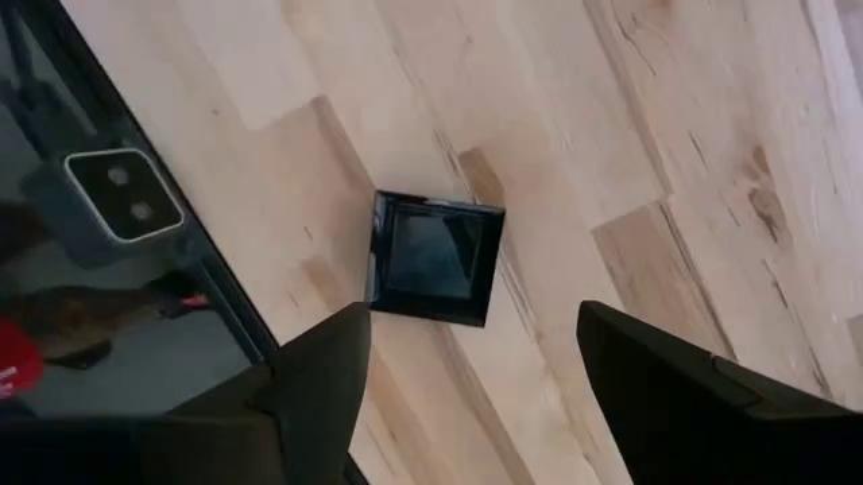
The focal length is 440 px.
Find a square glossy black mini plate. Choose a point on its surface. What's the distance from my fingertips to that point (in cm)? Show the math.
Where the fingertips would meet: pixel (482, 316), depth ≈ 10.9 cm
Square glossy black mini plate: pixel (437, 256), depth ≈ 22.0 cm
Ahead = object depth - fingertip depth = 22.0 - 10.9 = 11.1 cm
Right of the fingertips ≈ -1.2 cm
Down from the fingertips ≈ -1.1 cm
Total distance = sqrt(ahead^2 + right^2 + down^2) = sqrt(11.1^2 + (-1.2)^2 + (-1.1)^2) = 11.2 cm
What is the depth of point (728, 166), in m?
0.210
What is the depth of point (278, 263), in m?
0.237
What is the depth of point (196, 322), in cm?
24.8
